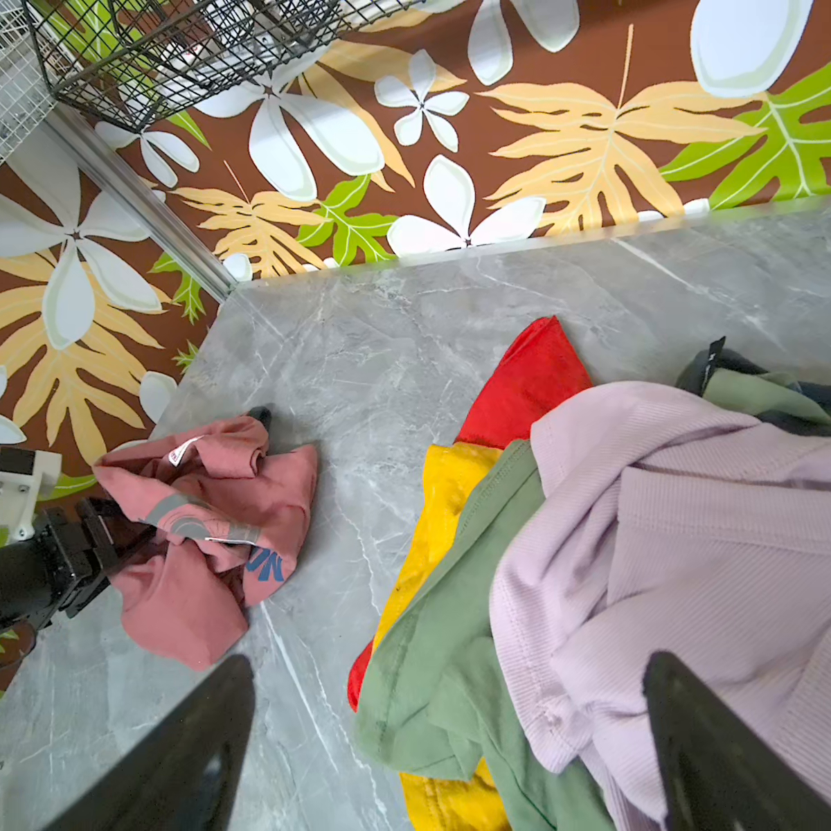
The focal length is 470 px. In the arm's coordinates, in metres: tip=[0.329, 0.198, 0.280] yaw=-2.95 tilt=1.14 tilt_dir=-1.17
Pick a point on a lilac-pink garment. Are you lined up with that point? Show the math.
Lilac-pink garment: pixel (803, 561)
Going straight down, the gripper lands at: (579, 730)
Offset right in the picture ≈ 0.100 m
Offset up in the picture ≈ 0.046 m
Picture right, in the arm's axes = (cos(yaw), sin(yaw)) = (cos(-2.95), sin(-2.95)) = (-0.982, -0.190)
Picture up, in the arm's axes = (-sin(yaw), cos(yaw)) = (0.190, -0.982)
Move = offset right * picture right + offset up * picture up = 0.100 * (-0.982, -0.190) + 0.046 * (0.190, -0.982) = (-0.089, -0.064) m
New position = tip + move = (0.329, 0.198) + (-0.089, -0.064) = (0.240, 0.134) m
Distance to move = sqrt((-0.089)^2 + (-0.064)^2) = 0.110 m
Lined up (within 0.02 m)? 0.110 >= 0.02, so no
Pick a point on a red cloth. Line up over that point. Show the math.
Red cloth: pixel (540, 373)
Going straight down, the gripper lands at: (579, 730)
Offset right in the picture ≈ -0.004 m
Offset up in the picture ≈ 0.254 m
Picture right, in the arm's axes = (cos(yaw), sin(yaw)) = (cos(-2.95), sin(-2.95)) = (-0.982, -0.190)
Picture up, in the arm's axes = (-sin(yaw), cos(yaw)) = (0.190, -0.982)
Move = offset right * picture right + offset up * picture up = -0.004 * (-0.982, -0.190) + 0.254 * (0.190, -0.982) = (0.052, -0.249) m
New position = tip + move = (0.329, 0.198) + (0.052, -0.249) = (0.381, -0.051) m
Distance to move = sqrt(0.052^2 + (-0.249)^2) = 0.254 m
Already lined up (within 0.02 m)? 0.254 >= 0.02, so no
